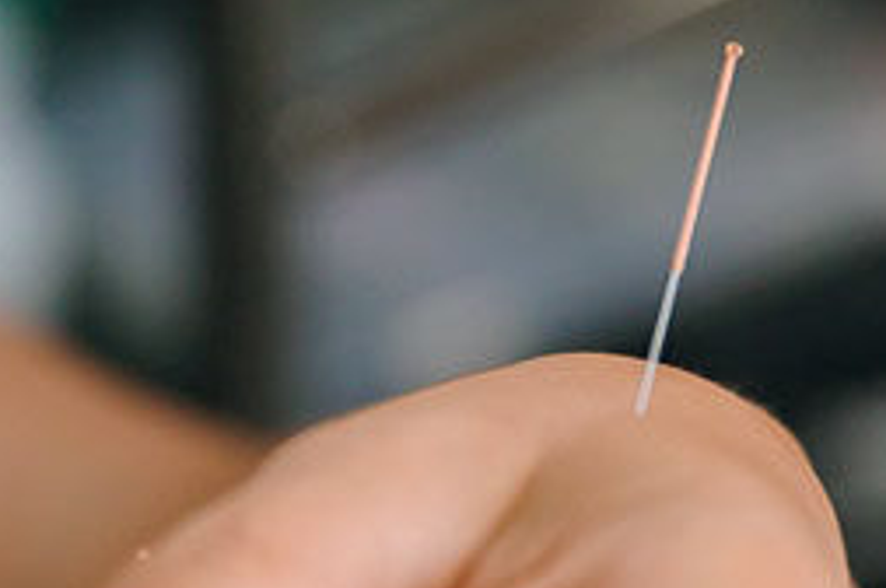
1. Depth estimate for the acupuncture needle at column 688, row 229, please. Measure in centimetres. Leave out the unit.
54.6
